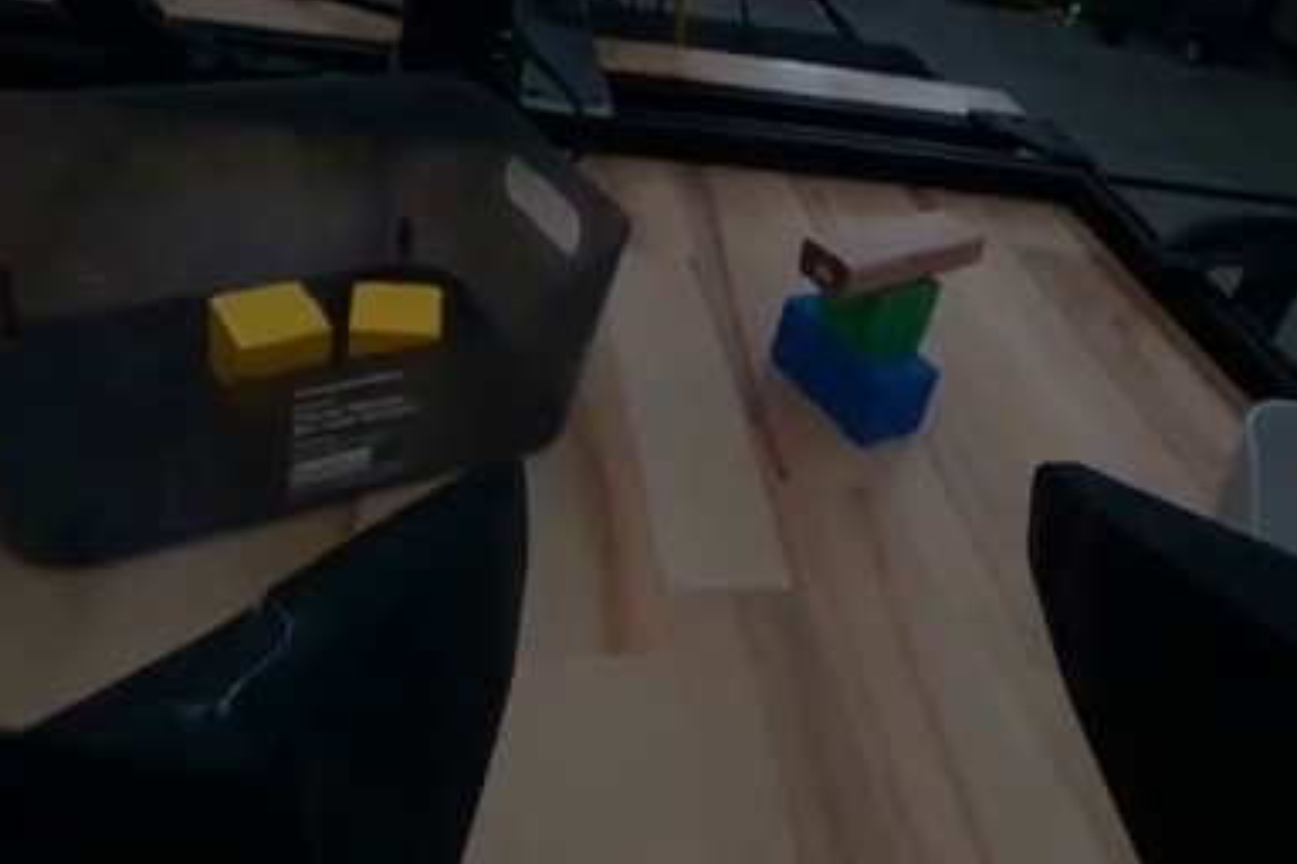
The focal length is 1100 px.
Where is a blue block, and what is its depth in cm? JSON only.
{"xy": [865, 391], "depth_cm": 40.7}
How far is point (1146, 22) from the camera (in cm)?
436.5
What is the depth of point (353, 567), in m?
0.079
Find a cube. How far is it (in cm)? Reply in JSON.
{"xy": [391, 306], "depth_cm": 36.7}
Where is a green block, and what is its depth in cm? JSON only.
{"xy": [882, 323], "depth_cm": 40.3}
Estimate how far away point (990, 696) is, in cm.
32.2
